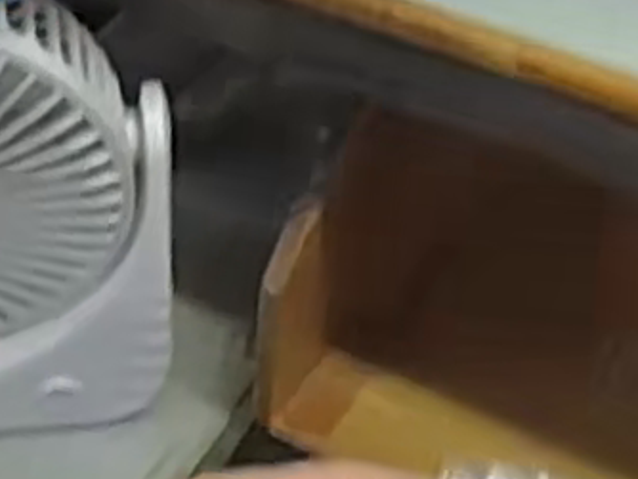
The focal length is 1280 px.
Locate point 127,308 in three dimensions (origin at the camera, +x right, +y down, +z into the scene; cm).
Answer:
(-7.0, 2.5, 46.9)

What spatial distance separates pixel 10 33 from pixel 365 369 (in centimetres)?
20.8

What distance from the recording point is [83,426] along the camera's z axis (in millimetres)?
492

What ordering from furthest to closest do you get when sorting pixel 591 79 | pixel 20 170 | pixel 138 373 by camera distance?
pixel 138 373
pixel 20 170
pixel 591 79

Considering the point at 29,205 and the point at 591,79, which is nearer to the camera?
the point at 591,79

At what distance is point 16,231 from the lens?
430 mm

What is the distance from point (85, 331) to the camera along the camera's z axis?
18.61 inches

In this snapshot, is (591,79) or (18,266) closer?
(591,79)

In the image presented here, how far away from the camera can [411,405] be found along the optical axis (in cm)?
50.5

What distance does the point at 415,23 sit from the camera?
358mm

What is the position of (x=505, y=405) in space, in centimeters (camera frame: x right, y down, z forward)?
(7.3, 6.5, 51.2)

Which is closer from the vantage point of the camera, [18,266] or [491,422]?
[18,266]

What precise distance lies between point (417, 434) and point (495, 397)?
0.037 metres

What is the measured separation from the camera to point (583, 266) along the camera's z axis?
1.704 feet

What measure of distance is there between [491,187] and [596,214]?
0.142 ft

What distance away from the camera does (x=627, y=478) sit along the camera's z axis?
1.625 feet

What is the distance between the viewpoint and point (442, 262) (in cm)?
51.8

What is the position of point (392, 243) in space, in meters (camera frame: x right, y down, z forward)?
(0.029, 0.001, 0.514)

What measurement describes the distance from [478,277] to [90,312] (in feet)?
0.512

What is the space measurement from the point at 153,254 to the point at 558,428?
178 millimetres

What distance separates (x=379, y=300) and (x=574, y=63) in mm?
189

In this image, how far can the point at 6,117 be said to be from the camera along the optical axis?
384 millimetres

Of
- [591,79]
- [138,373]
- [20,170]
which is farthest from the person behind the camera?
[138,373]
